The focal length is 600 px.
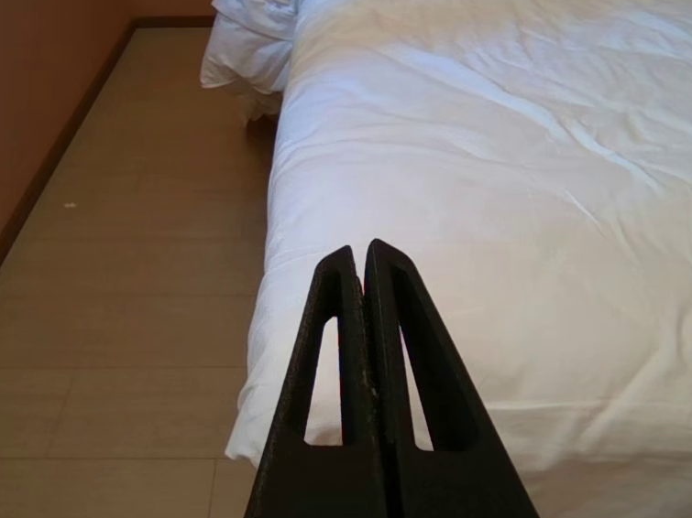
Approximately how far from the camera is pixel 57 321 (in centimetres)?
125.9

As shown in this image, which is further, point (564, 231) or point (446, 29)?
point (446, 29)

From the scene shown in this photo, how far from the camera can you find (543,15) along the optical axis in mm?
974

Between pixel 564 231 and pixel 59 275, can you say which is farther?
pixel 59 275

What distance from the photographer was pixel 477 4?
100.5 centimetres

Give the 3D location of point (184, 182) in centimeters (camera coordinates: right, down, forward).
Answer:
(-45.6, -21.3, 164.3)

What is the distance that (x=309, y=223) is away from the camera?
587mm

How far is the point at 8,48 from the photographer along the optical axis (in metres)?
1.472

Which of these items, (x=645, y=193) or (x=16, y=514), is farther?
(x=16, y=514)

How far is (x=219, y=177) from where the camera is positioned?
1.666 metres

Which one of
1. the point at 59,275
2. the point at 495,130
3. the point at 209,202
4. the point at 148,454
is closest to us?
the point at 495,130

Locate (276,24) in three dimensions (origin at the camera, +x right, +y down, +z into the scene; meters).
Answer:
(-0.146, -0.477, 1.221)

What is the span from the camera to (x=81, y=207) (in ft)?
5.097

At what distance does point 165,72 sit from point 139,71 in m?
0.100

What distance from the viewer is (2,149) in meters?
1.427

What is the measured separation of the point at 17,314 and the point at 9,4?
32.01 inches

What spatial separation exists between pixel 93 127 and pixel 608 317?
176.7 cm

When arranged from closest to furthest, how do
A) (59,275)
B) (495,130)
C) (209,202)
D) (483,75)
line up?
(495,130) → (483,75) → (59,275) → (209,202)

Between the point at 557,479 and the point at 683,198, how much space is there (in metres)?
0.313

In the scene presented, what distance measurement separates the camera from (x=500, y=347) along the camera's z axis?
46.2 centimetres

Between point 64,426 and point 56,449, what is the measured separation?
0.049 metres

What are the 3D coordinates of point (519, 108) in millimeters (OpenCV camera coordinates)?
(203, -178, 728)

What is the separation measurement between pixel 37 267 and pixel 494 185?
46.80 inches
